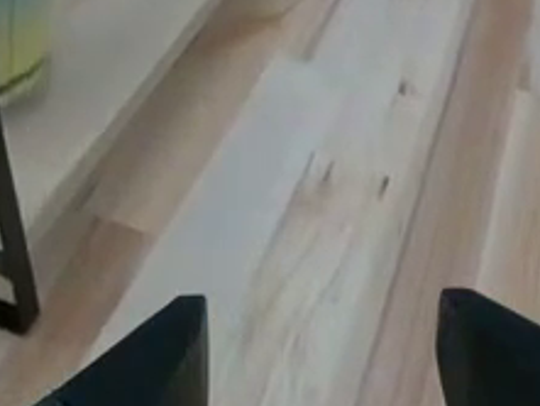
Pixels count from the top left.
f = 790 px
<question>From where this photo was taken, how far away is the spot at (487, 375)?
A. 2.0 inches
B. 3.5 inches</question>
<answer>B</answer>
<question>From where this photo was taken, how far away is the spot at (387, 260)?
A. 3.6 inches
B. 13.5 inches
C. 6.9 inches
D. 1.8 inches</question>
<answer>B</answer>
<question>From where this photo was taken, how far away is the spot at (96, 150)?
A. 2.9 inches
B. 1.4 inches
C. 6.0 inches
D. 12.3 inches</question>
<answer>D</answer>
<question>From where this photo was taken, how far away is the spot at (206, 42)?
A. 8.7 inches
B. 17.4 inches</question>
<answer>B</answer>
<question>From where this photo was taken, how far away is the spot at (155, 299)?
A. 7.9 inches
B. 3.2 inches
C. 5.0 inches
D. 12.5 inches</question>
<answer>D</answer>
<question>From where this photo was taken, how far away is the spot at (35, 387)?
A. 7.0 inches
B. 11.2 inches</question>
<answer>B</answer>
<question>Find the distance between the spot at (133, 28) and the camera.
A. 26.2 inches
B. 14.4 inches
C. 7.9 inches
D. 4.3 inches</question>
<answer>B</answer>
<question>How far off is the spot at (133, 28) from the spot at (96, 150)?
A. 3.1 inches
B. 1.8 inches</question>
<answer>A</answer>
